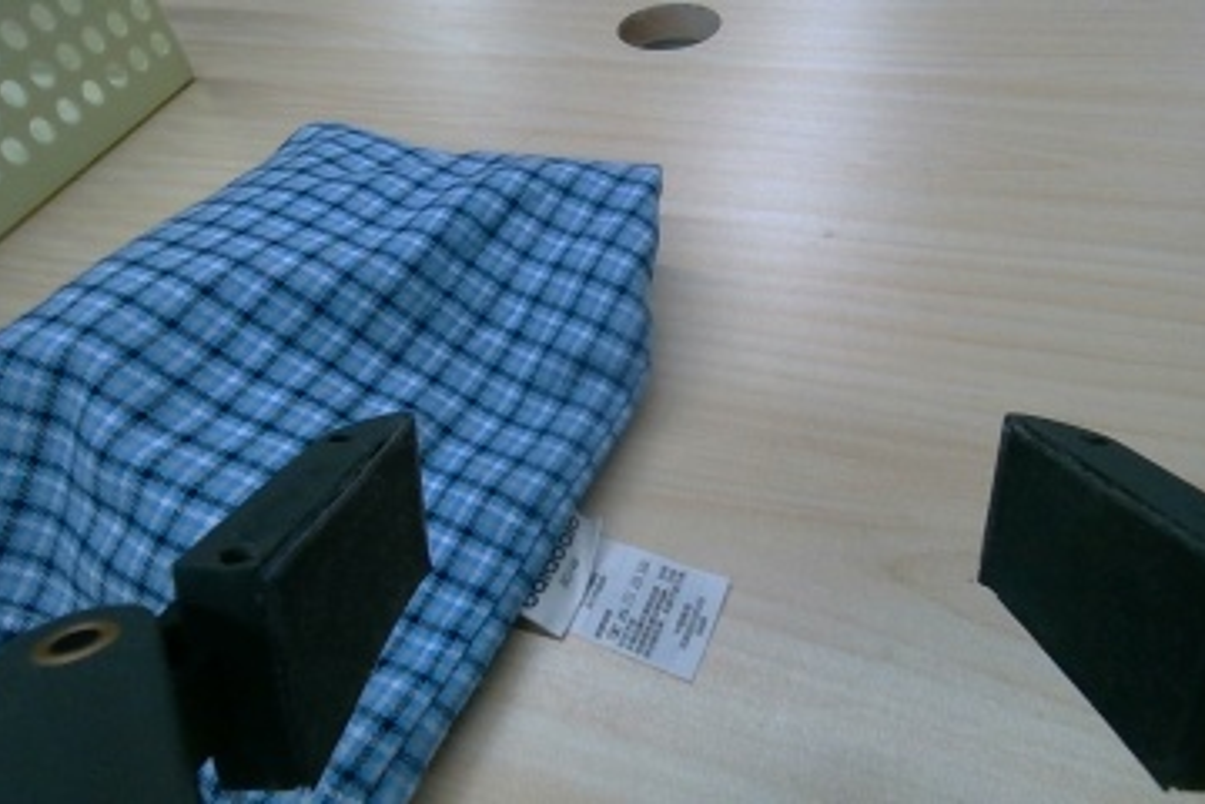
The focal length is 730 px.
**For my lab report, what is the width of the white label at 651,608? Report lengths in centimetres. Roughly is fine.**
3 cm

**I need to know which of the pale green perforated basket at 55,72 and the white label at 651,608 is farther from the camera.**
It would be the pale green perforated basket.

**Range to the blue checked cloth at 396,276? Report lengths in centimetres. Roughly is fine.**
Approximately 19 cm.

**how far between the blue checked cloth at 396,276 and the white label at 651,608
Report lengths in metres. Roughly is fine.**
I'd say 0.10 m.

